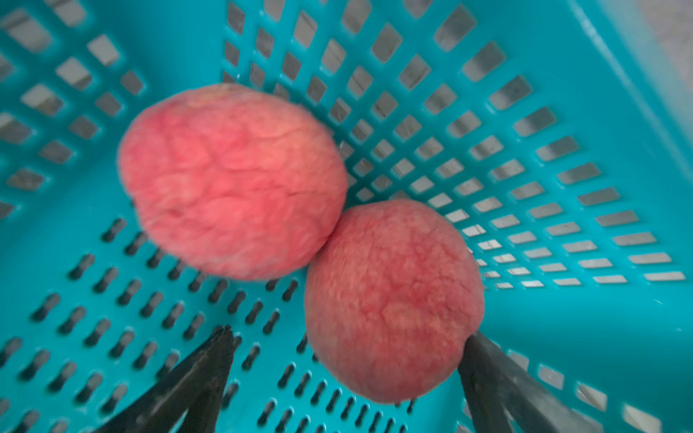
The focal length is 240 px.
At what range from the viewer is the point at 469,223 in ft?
0.367

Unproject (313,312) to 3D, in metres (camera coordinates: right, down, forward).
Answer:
(-0.011, 0.034, 0.084)

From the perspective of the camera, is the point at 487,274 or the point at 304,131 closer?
the point at 304,131

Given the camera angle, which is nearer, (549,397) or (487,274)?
(549,397)

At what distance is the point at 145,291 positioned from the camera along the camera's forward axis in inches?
3.61

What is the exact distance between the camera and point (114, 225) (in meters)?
0.092

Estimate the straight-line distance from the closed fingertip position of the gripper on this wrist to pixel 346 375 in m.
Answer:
0.017

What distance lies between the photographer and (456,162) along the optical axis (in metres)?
0.095

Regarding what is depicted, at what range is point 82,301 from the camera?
0.279ft

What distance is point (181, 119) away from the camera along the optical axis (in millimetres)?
64

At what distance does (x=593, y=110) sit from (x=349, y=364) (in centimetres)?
9.5

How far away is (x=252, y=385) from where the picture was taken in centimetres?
10.3

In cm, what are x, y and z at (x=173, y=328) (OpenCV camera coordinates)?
(-6.7, 4.4, 9.4)

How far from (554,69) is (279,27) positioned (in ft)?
0.260

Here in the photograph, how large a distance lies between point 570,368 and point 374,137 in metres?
0.129

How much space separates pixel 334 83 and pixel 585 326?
0.146m

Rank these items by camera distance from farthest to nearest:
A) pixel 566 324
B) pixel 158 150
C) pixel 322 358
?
1. pixel 566 324
2. pixel 322 358
3. pixel 158 150

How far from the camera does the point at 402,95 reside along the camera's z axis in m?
0.082

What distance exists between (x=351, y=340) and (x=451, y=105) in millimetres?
76

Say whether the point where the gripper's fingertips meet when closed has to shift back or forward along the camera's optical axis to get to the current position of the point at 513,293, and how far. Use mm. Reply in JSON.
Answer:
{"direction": "forward", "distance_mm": 37}

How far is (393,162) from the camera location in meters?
0.103

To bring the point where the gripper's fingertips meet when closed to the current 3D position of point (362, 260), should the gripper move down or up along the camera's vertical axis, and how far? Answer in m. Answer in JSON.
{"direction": "up", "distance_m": 0.035}

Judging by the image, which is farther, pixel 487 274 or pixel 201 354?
pixel 487 274

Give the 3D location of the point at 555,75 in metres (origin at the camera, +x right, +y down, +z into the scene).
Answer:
(0.053, -0.032, 0.062)

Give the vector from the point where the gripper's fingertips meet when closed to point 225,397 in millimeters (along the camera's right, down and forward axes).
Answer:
(-50, 23, 5)

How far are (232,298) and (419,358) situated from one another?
0.256 ft

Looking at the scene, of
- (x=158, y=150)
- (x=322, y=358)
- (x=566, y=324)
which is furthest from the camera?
(x=566, y=324)
